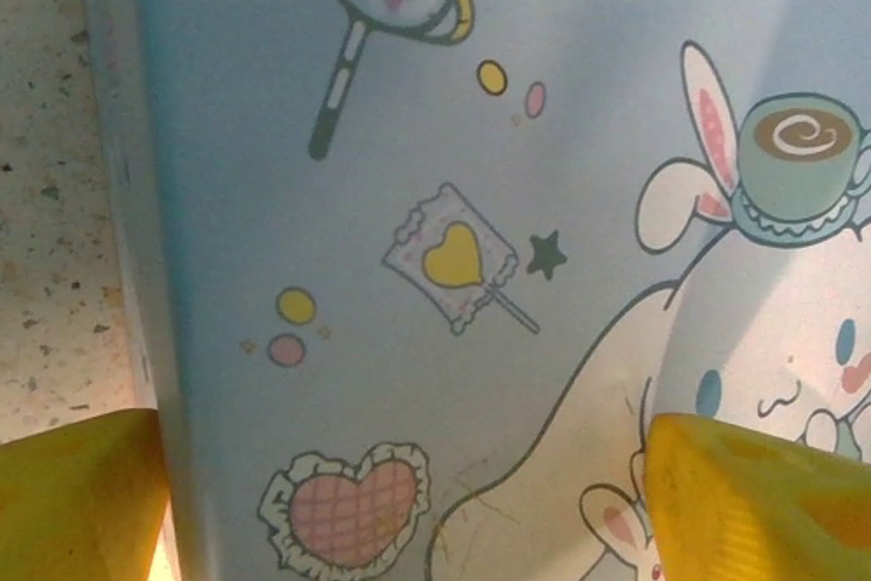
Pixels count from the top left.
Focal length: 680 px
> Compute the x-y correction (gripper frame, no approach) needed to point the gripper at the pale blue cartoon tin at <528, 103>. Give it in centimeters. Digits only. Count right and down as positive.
1.4, -4.7
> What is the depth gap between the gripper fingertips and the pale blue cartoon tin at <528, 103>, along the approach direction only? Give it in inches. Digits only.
0.3
